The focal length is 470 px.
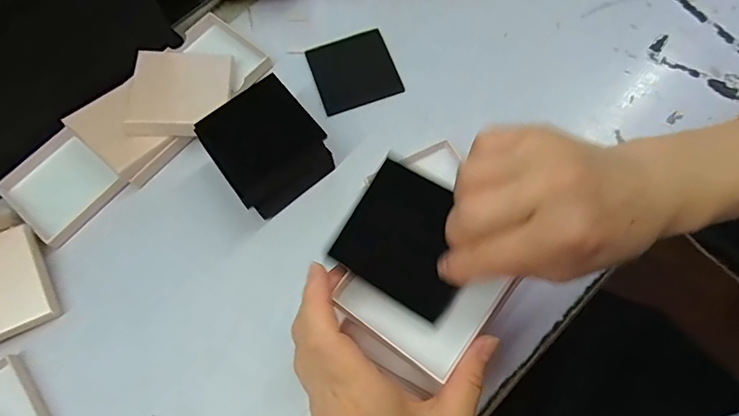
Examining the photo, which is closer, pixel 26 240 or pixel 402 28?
pixel 26 240

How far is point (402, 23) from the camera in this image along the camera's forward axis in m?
0.433

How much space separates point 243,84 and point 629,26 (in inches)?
13.62

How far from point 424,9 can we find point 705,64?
0.809ft

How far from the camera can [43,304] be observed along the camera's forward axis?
0.346 meters

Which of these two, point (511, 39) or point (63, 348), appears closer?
point (63, 348)

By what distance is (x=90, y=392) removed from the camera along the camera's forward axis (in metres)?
0.336

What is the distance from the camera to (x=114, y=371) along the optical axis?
0.340 m

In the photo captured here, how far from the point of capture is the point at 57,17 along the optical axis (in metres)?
0.366

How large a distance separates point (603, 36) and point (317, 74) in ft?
0.842

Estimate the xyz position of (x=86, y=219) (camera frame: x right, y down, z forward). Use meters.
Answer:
(-0.227, 0.009, 0.380)

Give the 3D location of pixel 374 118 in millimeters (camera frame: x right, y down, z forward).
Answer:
(5, -77, 404)

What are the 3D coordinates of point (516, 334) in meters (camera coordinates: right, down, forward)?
(0.104, 0.089, 0.334)

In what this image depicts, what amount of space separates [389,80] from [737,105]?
287mm

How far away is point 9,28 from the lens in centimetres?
35.2

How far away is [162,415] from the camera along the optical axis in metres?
0.328

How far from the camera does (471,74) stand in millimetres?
413

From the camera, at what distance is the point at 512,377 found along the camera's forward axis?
0.325 m

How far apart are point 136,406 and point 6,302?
0.403 ft

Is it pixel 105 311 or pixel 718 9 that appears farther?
pixel 718 9

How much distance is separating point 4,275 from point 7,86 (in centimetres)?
14.2
